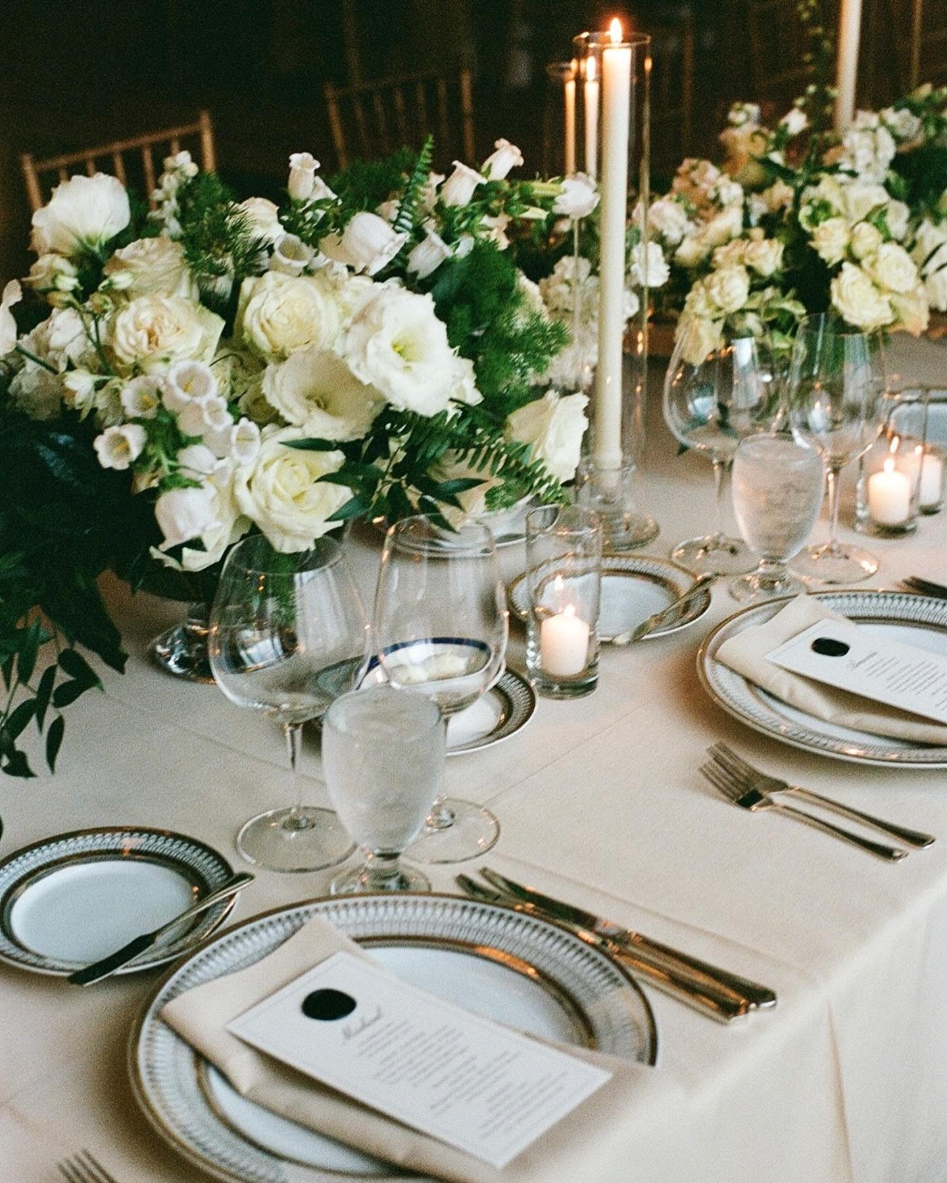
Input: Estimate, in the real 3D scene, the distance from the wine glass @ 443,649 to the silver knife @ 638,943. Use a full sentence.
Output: Going straight from the wine glass @ 443,649 to the silver knife @ 638,943 covers 0.8 feet.
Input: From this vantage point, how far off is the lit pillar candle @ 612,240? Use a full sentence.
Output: In this image, the depth of the lit pillar candle @ 612,240 is roughly 6.0 feet.
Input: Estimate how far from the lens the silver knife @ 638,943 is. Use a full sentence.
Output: Seen from the camera, the silver knife @ 638,943 lies at a depth of 4.2 feet.
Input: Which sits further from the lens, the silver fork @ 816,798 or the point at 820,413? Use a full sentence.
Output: Of the point at 820,413 and the silver fork @ 816,798, the one farther from the camera is the point at 820,413.
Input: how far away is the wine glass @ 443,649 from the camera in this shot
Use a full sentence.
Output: The wine glass @ 443,649 lies at roughly 4.6 feet from the camera.
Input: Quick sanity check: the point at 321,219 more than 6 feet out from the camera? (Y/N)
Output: N
